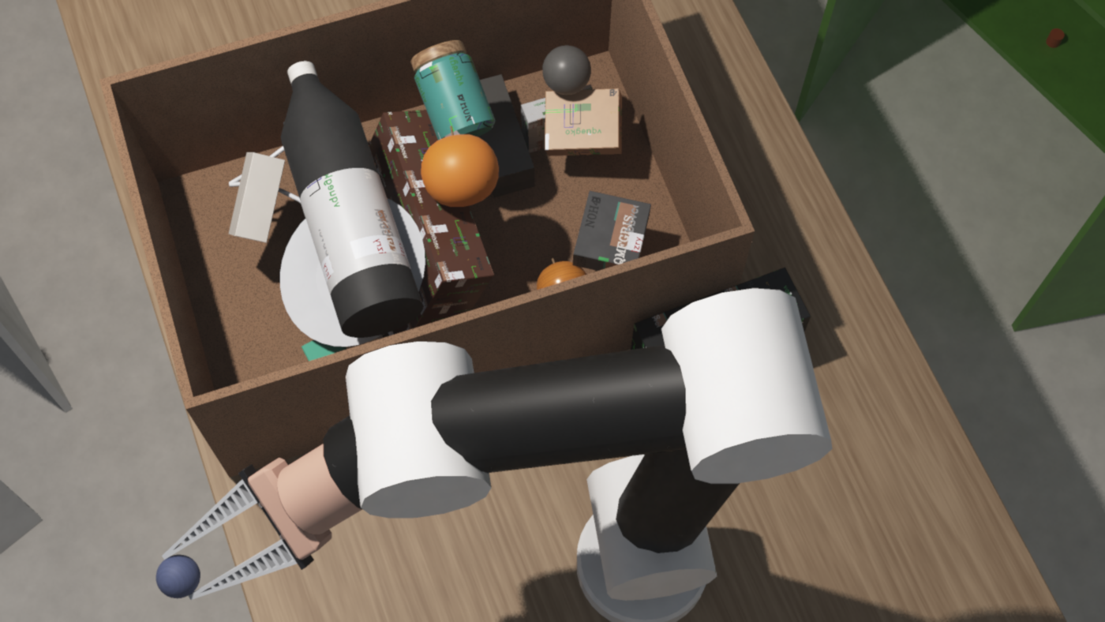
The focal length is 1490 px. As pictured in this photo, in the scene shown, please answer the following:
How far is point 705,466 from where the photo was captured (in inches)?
44.19

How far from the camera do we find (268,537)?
5.351ft

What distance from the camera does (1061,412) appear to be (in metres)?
2.656

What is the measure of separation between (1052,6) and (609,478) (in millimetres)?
1958

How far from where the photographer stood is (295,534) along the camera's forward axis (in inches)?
51.28

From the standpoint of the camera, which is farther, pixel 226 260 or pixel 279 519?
pixel 226 260

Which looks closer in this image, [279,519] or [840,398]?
[279,519]

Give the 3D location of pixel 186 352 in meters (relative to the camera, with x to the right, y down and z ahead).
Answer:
(-0.375, 0.043, 1.530)

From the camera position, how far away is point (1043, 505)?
258.6 centimetres

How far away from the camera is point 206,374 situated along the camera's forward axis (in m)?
1.660

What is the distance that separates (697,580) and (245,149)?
2.527ft

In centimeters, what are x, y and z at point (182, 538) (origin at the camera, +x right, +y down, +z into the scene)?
(-33.6, 20.7, 135.4)

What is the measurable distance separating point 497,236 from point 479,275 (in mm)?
196

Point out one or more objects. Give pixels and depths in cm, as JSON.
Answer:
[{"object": "ball", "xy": [177, 576], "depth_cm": 135.1}]

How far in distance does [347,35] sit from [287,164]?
0.704 ft

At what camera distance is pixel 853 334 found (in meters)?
1.732

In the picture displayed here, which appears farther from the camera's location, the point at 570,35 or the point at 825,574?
the point at 570,35

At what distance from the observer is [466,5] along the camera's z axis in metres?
1.699
